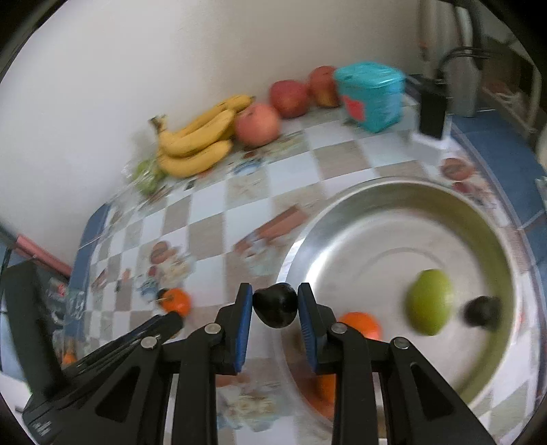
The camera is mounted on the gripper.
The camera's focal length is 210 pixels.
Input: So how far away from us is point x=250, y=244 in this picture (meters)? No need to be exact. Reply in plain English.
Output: From where the picture was taken, point x=250, y=244 is about 0.24 meters away.
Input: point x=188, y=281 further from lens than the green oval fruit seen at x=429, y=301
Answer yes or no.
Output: Yes
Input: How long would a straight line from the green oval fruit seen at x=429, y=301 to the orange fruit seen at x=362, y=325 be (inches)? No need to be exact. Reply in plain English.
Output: Going straight from the green oval fruit seen at x=429, y=301 to the orange fruit seen at x=362, y=325 covers 2 inches.
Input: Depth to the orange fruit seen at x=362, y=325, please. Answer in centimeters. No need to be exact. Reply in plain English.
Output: The camera is separated from the orange fruit seen at x=362, y=325 by 13 centimeters.
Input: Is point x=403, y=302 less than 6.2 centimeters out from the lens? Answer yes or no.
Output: No
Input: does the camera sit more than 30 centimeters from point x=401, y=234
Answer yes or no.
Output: No
